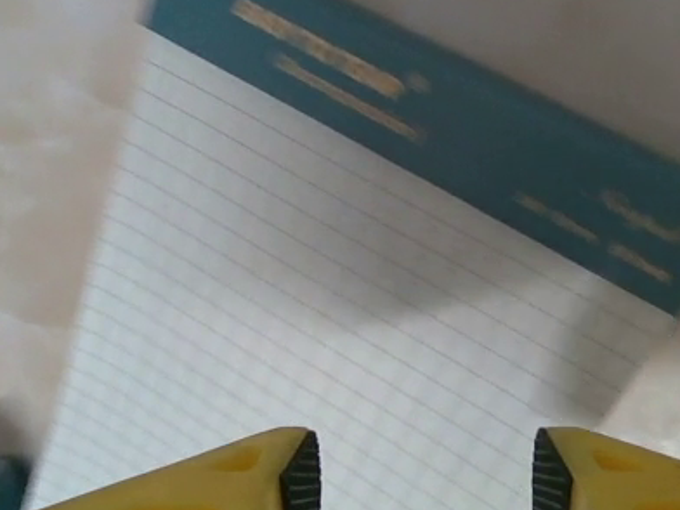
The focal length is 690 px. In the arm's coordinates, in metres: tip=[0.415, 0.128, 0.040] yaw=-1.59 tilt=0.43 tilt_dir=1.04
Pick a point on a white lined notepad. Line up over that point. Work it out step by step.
White lined notepad: pixel (354, 300)
Going straight down, the gripper lands at: (487, 369)
Gap right in the image ≈ -0.025 m
Gap up in the image ≈ 0.010 m
Image right, in the arm's axes = (cos(yaw), sin(yaw)) = (cos(-1.59), sin(-1.59)) = (-0.019, -1.000)
Image up, in the arm's axes = (-sin(yaw), cos(yaw)) = (1.000, -0.019)
Move = gap right · image right + gap up · image up = -0.025 · (-0.019, -1.000) + 0.010 · (1.000, -0.019) = (0.010, 0.025) m
New position = tip + move = (0.415, 0.128) + (0.010, 0.025) = (0.425, 0.153) m
Distance to move = √(0.010² + 0.025²) = 0.027 m
Lined up before the move (within 0.02 m)? 0.027 ≥ 0.02, so no
